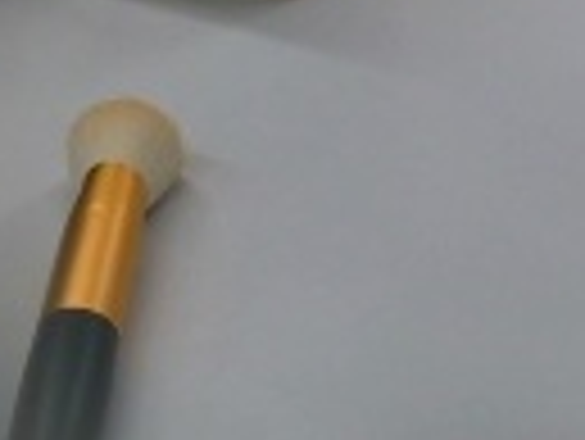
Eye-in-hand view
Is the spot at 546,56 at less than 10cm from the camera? no
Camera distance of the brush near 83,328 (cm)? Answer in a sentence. The brush near 83,328 has a depth from the camera of 20.0cm.
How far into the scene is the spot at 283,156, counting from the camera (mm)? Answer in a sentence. Looking through the camera, the spot at 283,156 is about 272mm away.
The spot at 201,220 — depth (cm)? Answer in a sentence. From the lens, the spot at 201,220 is about 25.2cm away.
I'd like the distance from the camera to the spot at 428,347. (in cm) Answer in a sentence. The spot at 428,347 has a depth from the camera of 21.0cm.
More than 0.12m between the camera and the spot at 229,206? yes
